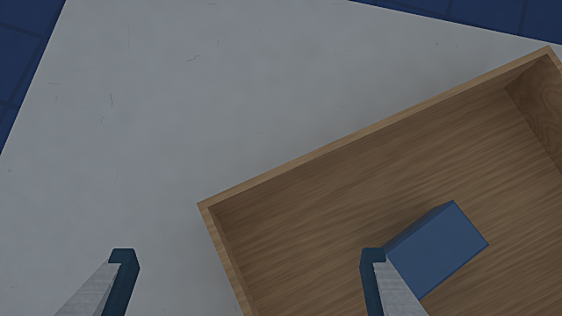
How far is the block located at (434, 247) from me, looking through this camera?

19.7 centimeters

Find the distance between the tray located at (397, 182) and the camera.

23.5 centimeters

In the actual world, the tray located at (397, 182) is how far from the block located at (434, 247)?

4.8 centimeters

